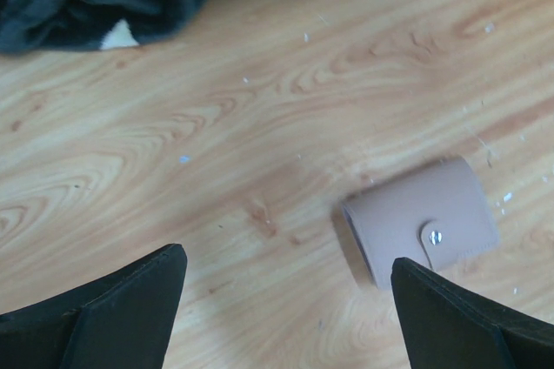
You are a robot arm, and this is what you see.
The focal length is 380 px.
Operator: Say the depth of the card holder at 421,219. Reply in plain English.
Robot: Along the camera's viewing axis, the card holder at 421,219 is 28.4 centimetres out.
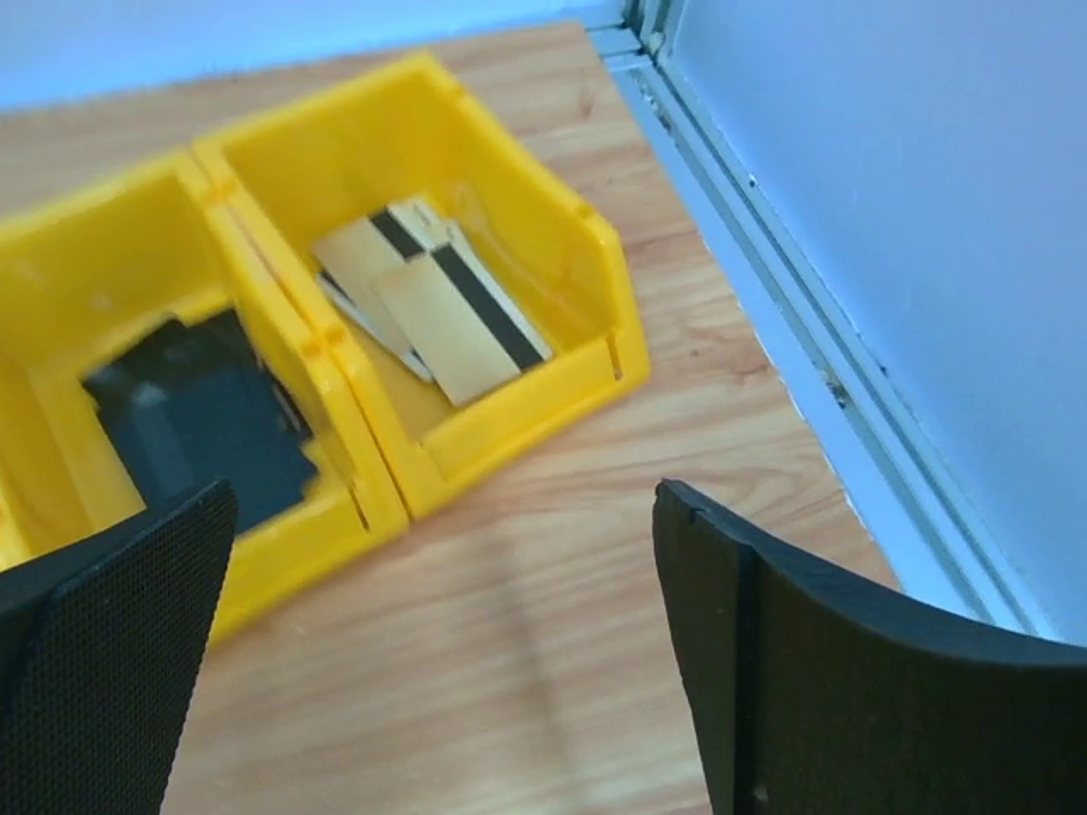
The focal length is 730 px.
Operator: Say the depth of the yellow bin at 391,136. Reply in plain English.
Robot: Along the camera's viewing axis, the yellow bin at 391,136 is 35.4 centimetres out.
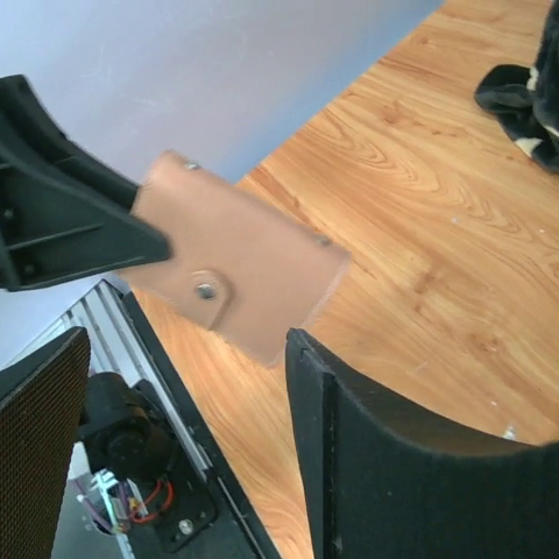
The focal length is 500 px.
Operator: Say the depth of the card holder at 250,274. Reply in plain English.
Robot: Along the camera's viewing axis, the card holder at 250,274 is 24.5 centimetres out.
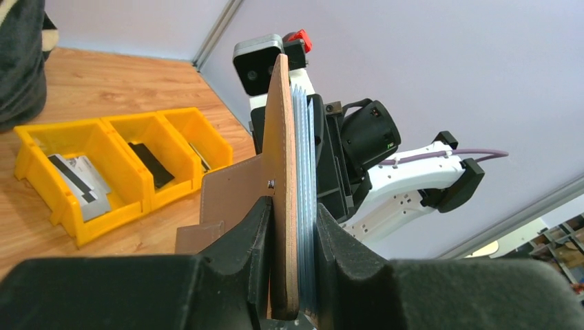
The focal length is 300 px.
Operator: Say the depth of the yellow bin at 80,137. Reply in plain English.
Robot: Along the camera's viewing axis, the yellow bin at 80,137 is 49.8 centimetres out.
